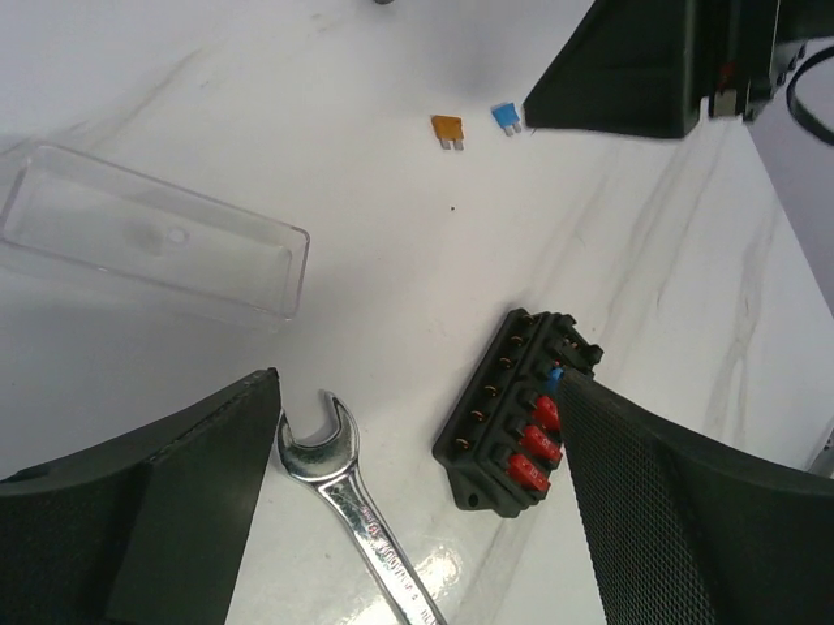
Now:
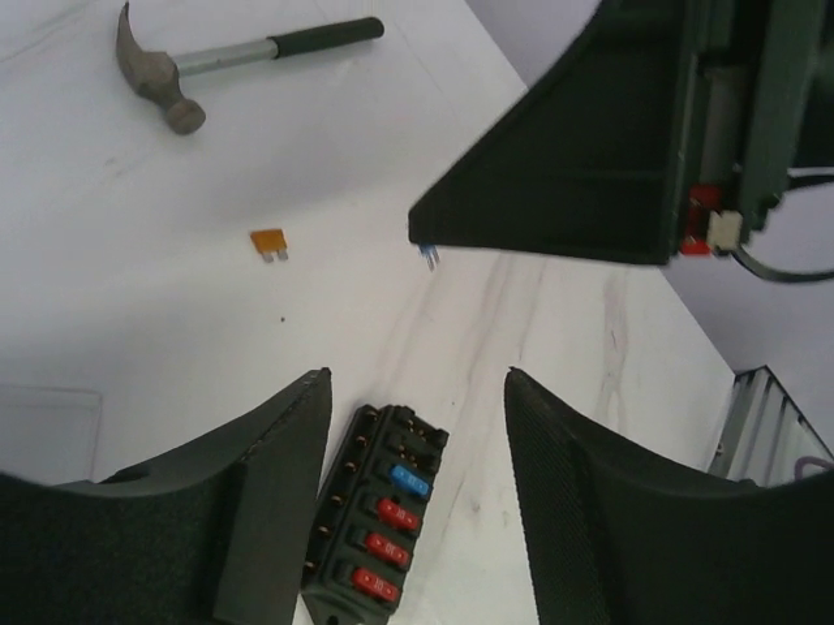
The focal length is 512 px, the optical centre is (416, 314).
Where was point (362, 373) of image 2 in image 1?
[517, 278]
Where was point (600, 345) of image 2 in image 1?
[733, 309]
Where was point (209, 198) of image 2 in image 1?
[398, 73]
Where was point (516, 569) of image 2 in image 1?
hidden
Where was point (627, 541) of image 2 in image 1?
on the gripper
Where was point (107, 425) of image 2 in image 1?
[299, 269]
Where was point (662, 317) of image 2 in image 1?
[797, 296]
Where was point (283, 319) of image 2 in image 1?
[453, 209]
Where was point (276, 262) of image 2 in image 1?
[453, 151]
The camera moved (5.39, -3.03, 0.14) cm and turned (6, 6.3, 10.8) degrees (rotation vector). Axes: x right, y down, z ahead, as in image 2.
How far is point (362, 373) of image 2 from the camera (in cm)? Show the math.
Match in image 1: (517, 278)
Lens distortion: small
Corrected for the turn = (517, 278) rotated by (-6, -6.3, -10.8) degrees = (456, 319)
Disparity in x = 456 − 362 = 94 px
Pixels from centre = 456 − 416 = 40 px
Depth = (focal length × move right − pixels from centre × move ahead) / disparity = (512 × 5.39 − 40 × 0.14) / 94 = (2759.68 − 5.6) / 94 = 2754.08 / 94 = 29.3 cm
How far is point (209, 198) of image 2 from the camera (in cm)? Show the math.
Match in image 1: (398, 73)
Lens distortion: small
Corrected for the turn = (398, 73) rotated by (-6, -6.3, -10.8) degrees = (304, 145)
Disparity in x = 304 − 209 = 95 px
Pixels from centre = 304 − 416 = -112 px
Depth = (focal length × move right − pixels from centre × move ahead) / disparity = (512 × 5.39 − (-112) × 0.14) / 95 = (2759.68 − (-15.68)) / 95 = 2775.36 / 95 = 29.2 cm
